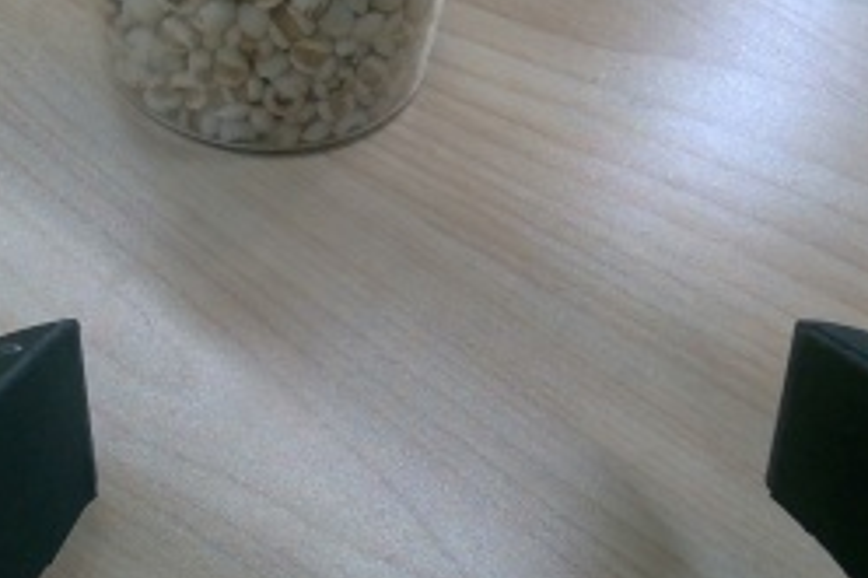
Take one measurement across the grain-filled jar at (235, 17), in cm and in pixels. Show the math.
True size: about 5.7 cm
Edges: (99, 17), (435, 17)
Size in the image = 435 - 99 = 336 px
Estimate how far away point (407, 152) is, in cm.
14.5
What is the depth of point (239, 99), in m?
0.129
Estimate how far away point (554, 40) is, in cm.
16.7
